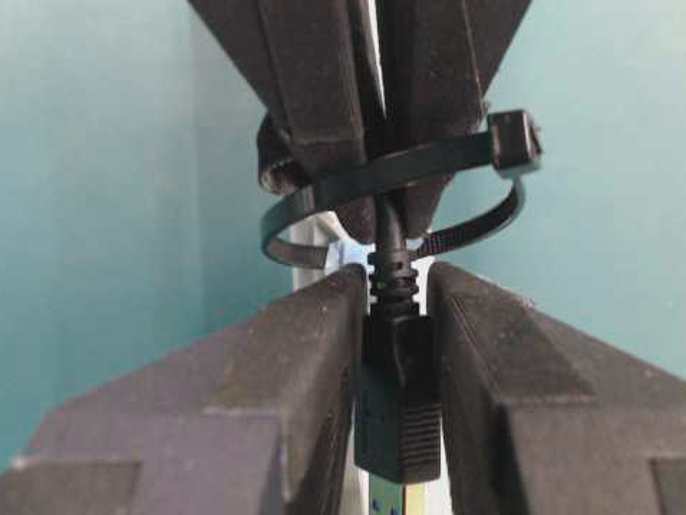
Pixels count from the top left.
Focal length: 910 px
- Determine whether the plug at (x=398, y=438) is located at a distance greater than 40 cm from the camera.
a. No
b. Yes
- a
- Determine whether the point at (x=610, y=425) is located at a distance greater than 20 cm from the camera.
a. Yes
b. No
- b
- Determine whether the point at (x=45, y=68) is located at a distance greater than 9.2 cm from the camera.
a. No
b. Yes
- b
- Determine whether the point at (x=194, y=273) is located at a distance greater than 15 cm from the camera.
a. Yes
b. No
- a
